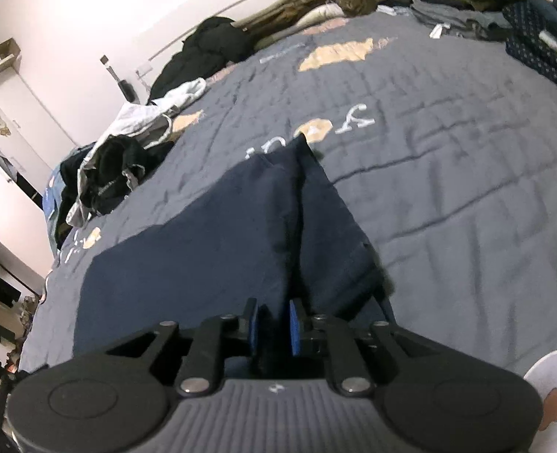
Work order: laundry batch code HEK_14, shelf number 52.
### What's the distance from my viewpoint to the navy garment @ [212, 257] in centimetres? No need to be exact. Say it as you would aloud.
Twenty-two centimetres.

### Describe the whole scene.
A crumpled dark garment rests on a grey quilted cover decorated with pale fish-skeleton and tan patch motifs. More clothes in black, white and other dark shades are piled along the far and left edges. The black fingers of a gripper reach in from the bottom of the view.

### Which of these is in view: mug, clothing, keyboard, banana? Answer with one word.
Clothing

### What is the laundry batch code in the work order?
The laundry batch code is HEK_14.

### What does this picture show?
A dark navy garment lies loosely folded on a grey patterned bedspread, with a black gripper in front of it and more clothes further back.

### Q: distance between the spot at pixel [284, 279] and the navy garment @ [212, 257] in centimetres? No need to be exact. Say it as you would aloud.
Eight centimetres.

